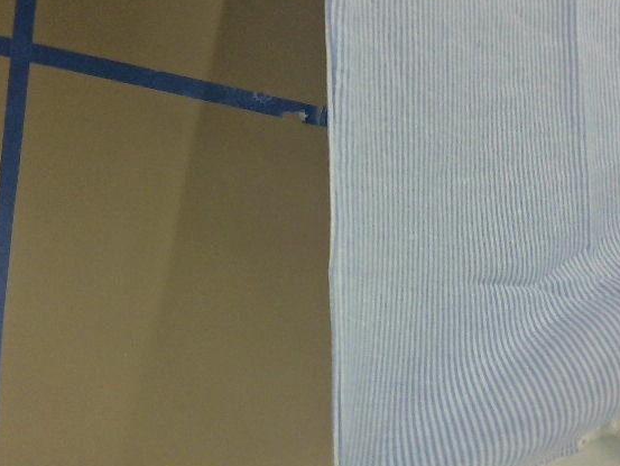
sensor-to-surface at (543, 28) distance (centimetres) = 26.3
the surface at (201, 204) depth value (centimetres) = 29.0
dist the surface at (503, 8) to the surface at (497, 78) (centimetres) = 3.4
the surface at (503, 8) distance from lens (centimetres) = 26.1
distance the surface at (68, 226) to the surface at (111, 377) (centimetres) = 9.7
